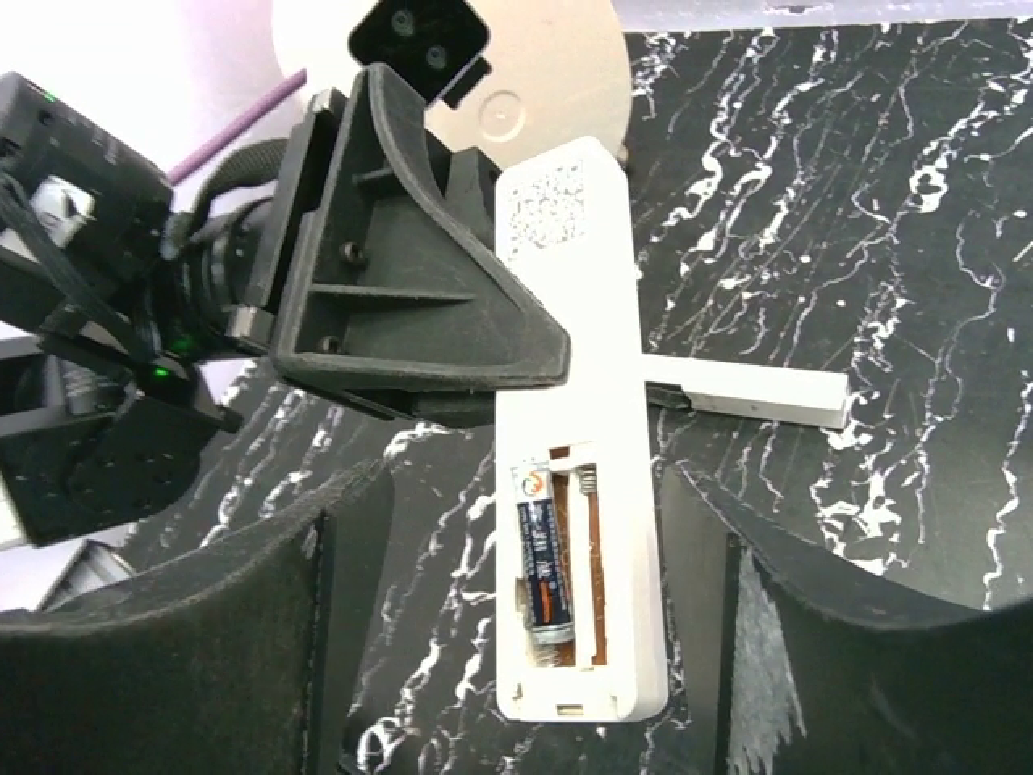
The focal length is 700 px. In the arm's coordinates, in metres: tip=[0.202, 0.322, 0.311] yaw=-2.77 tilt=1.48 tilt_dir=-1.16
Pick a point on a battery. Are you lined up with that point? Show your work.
Battery: at (541, 540)
Spot straight below the gripper: (557, 509)
Offset right in the picture: about -0.004 m
Offset up in the picture: about -0.006 m
Picture right, in the arm's axes = (cos(yaw), sin(yaw)) = (cos(-2.77), sin(-2.77)) = (-0.932, -0.363)
Picture up, in the arm's axes = (-sin(yaw), cos(yaw)) = (0.363, -0.932)
Move = offset right * picture right + offset up * picture up = -0.004 * (-0.932, -0.363) + (-0.006) * (0.363, -0.932) = (0.002, 0.007) m
New position = tip + move = (0.202, 0.322) + (0.002, 0.007) = (0.204, 0.329) m
Distance to move = sqrt(0.002^2 + 0.007^2) = 0.007 m
Lined up (within 0.02 m)? 0.007 < 0.02, so yes
